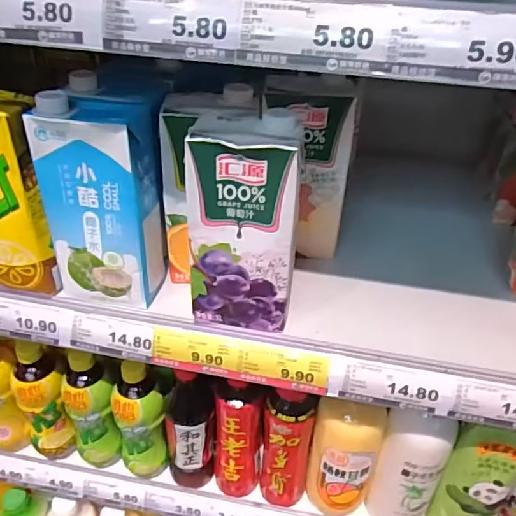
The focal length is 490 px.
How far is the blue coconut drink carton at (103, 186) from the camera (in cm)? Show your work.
Edge pixels: (86, 97), (98, 299)
Real size ≈ 19.2 cm
Size in pixels = sqrt((98 - 86)^2 + (299 - 97)^2) = 202 px
Distance from the camera = focal length * real size / size in pixels = 490 * 19.2 / 202 = 46.6 cm
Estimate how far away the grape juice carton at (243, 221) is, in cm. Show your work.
Edge pixels: (270, 109), (270, 332)
Real size ≈ 20.4 cm
Size in pixels = 332 - 109 = 223 px
Distance from the camera = focal length * real size / size in pixels = 490 * 20.4 / 223 = 44.8 cm
